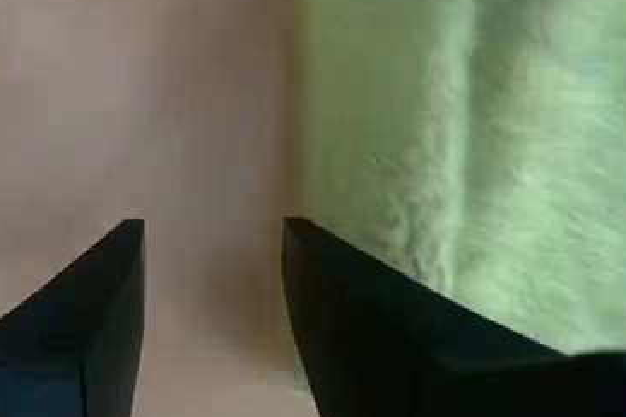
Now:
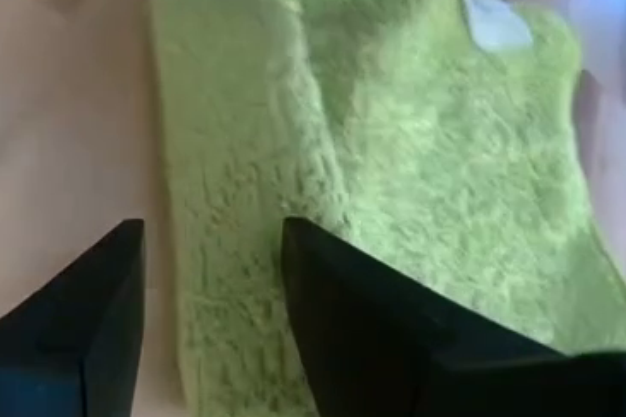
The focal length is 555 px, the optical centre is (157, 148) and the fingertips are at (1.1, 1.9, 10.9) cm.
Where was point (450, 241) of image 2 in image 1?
[621, 225]
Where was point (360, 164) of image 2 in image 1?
[520, 137]
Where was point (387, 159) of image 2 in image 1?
[549, 133]
